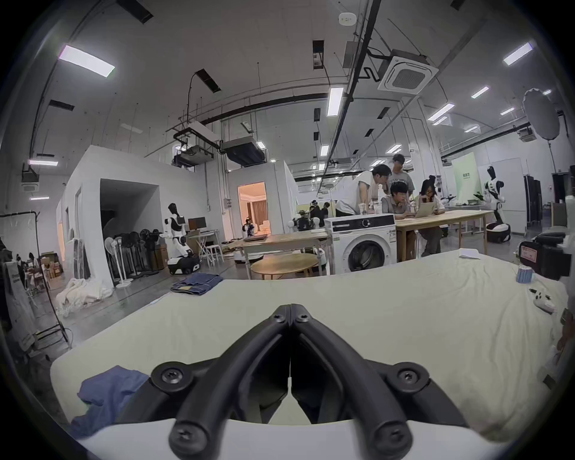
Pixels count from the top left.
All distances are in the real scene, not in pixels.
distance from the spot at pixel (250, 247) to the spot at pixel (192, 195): 16 feet.
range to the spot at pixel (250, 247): 5 feet.
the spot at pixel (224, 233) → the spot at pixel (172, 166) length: 10 feet.
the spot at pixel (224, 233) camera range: 19 feet.
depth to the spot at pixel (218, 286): 3 feet.
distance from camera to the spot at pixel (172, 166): 14 feet.
